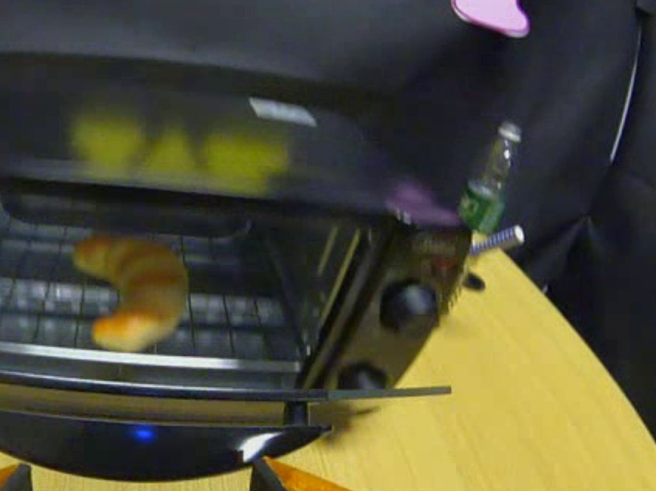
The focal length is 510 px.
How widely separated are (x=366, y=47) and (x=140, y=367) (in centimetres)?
61.2

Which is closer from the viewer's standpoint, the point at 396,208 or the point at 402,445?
the point at 396,208

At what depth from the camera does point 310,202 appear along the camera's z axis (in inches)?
8.59

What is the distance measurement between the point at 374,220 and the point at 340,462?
7.13 inches

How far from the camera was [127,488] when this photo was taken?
0.746 feet

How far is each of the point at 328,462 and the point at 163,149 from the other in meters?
0.235

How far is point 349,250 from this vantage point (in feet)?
0.802

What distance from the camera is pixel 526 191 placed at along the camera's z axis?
2.739 feet

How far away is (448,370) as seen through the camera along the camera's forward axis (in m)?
0.409

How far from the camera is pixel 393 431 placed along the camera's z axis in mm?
330

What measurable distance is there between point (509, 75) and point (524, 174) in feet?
0.614

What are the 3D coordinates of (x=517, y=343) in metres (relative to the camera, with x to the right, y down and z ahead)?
(0.201, 0.106, 0.478)

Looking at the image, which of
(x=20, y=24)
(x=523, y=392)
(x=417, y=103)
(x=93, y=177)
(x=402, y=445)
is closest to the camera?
(x=93, y=177)

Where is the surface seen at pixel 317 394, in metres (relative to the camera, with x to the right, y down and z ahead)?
(-0.002, 0.094, 0.269)

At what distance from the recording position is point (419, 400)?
0.366 m

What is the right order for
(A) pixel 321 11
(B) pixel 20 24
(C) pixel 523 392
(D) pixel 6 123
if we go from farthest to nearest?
1. (A) pixel 321 11
2. (B) pixel 20 24
3. (C) pixel 523 392
4. (D) pixel 6 123

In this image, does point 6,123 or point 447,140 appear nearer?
point 6,123

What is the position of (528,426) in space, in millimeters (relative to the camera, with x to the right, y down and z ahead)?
(182, 162, 372)

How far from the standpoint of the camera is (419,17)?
68.1 centimetres

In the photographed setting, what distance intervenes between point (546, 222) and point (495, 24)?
409 mm

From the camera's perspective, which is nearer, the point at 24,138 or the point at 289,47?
the point at 24,138

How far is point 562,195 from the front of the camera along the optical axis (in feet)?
2.849

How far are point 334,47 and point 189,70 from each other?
21.0 centimetres
